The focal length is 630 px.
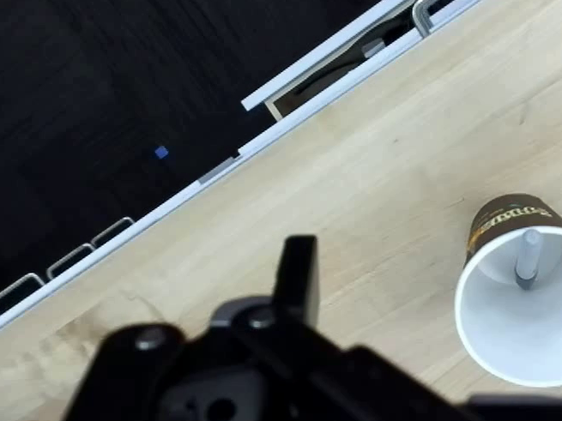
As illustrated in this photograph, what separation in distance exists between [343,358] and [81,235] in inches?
57.45

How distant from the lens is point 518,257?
355 millimetres

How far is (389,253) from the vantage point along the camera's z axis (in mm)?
424

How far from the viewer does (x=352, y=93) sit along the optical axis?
398 millimetres

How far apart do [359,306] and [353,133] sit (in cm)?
12.3

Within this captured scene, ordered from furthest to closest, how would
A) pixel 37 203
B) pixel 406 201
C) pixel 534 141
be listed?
pixel 37 203 > pixel 406 201 > pixel 534 141

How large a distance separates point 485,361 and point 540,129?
154 millimetres

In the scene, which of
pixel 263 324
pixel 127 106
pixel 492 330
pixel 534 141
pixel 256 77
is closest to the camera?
pixel 263 324

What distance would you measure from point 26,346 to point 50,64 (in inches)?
39.27

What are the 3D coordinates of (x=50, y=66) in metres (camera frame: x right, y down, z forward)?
(-0.470, -0.300, 1.382)

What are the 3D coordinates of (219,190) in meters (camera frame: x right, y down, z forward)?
(-0.041, -0.014, 0.439)

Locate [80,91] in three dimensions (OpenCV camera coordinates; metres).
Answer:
(-0.411, -0.250, 1.382)

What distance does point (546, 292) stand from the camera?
0.377m

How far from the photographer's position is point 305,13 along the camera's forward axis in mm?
1223

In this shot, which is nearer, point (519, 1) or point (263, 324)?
point (263, 324)

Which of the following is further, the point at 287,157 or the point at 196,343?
the point at 287,157

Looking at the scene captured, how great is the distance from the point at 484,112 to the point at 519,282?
0.110 m

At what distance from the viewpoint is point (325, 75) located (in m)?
1.070

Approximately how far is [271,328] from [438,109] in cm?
30.5

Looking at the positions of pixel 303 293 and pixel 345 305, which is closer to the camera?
pixel 303 293

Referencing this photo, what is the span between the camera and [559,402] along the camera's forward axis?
0.092 metres

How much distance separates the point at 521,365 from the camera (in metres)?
0.322

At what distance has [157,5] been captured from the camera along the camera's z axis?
4.232 feet
